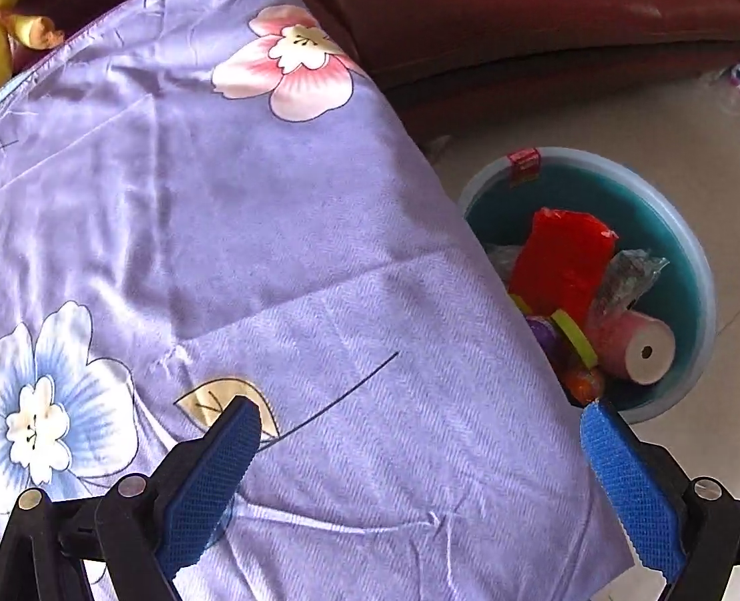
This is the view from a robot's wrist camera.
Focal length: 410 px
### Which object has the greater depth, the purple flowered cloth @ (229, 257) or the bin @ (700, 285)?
Of the two, the purple flowered cloth @ (229, 257) and the bin @ (700, 285), the farther is the bin.

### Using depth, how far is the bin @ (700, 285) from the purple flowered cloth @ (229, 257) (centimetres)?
The estimated distance from the purple flowered cloth @ (229, 257) to the bin @ (700, 285) is 35.0 cm.

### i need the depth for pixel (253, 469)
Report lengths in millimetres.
Seen from the camera, pixel (253, 469) lies at a depth of 167 mm.

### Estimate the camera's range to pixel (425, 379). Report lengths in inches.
Pixel (425, 379) has a depth from the camera of 6.9 in.

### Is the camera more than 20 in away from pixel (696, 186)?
Yep

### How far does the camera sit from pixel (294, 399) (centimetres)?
Pixel (294, 399) is at a depth of 17.8 cm.

